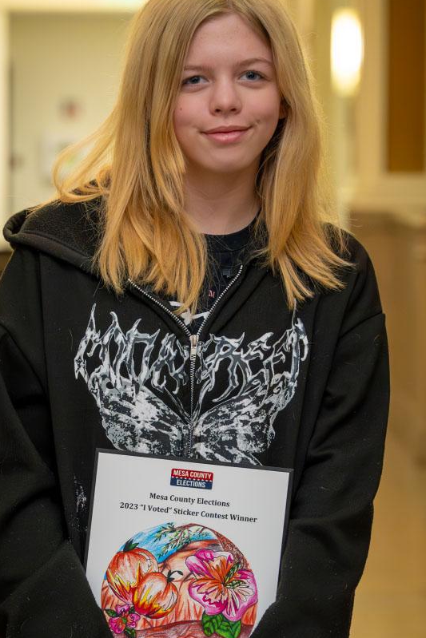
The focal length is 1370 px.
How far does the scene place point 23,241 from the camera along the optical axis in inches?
74.4

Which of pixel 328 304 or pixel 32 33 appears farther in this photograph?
pixel 32 33

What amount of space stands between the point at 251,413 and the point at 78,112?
1916cm

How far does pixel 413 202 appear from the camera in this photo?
8862 mm

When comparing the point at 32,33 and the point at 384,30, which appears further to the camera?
the point at 32,33

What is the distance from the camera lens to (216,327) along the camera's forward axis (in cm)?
189

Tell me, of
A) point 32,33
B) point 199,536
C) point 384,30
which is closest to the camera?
point 199,536

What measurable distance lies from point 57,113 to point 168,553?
19.2 m

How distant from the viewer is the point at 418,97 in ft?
29.3

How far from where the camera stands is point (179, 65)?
6.03ft

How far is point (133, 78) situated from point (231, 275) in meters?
0.31

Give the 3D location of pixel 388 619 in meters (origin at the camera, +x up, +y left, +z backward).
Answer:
(-1.10, -0.64, -5.02)

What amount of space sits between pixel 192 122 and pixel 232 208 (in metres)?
0.17

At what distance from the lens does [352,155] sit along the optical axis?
975 cm

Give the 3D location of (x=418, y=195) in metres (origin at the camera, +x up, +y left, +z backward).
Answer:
(0.80, -1.33, -8.88)

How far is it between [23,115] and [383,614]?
16.4 metres

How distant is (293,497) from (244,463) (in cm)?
10

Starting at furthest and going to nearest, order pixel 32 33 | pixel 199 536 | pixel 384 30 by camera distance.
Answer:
pixel 32 33 > pixel 384 30 > pixel 199 536

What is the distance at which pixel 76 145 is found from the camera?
2083mm

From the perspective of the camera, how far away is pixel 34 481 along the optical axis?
1.85 m

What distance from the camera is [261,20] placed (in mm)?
1850

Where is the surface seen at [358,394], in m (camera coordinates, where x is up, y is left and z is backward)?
(-0.11, -0.20, -1.90)

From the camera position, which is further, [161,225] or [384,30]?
[384,30]
